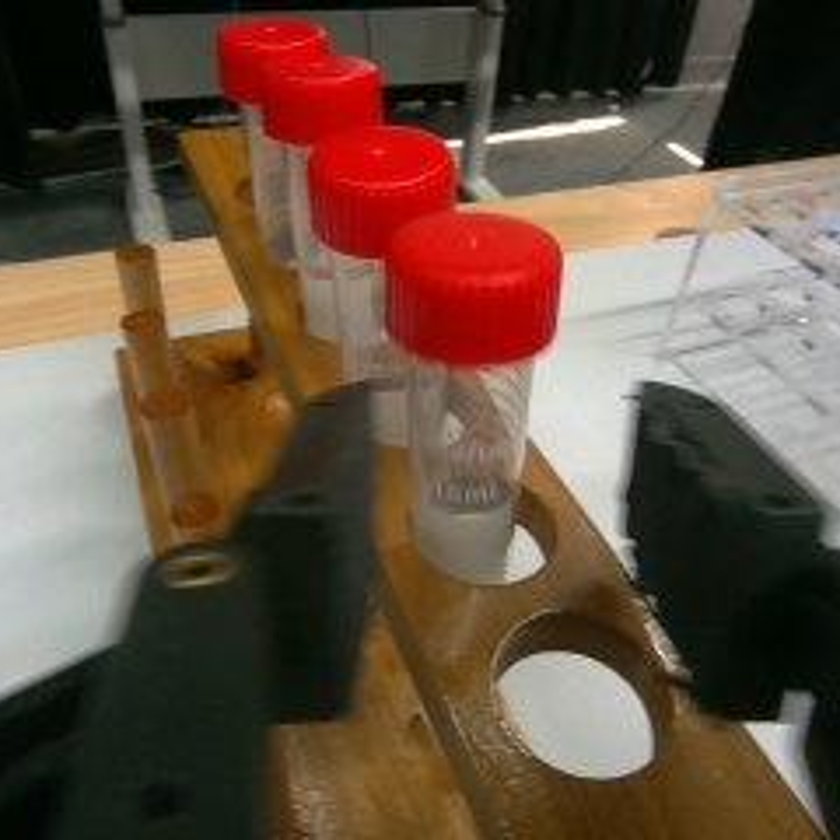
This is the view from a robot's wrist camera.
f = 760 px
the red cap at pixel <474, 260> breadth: 19 mm.
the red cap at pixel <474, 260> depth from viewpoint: 83 mm.
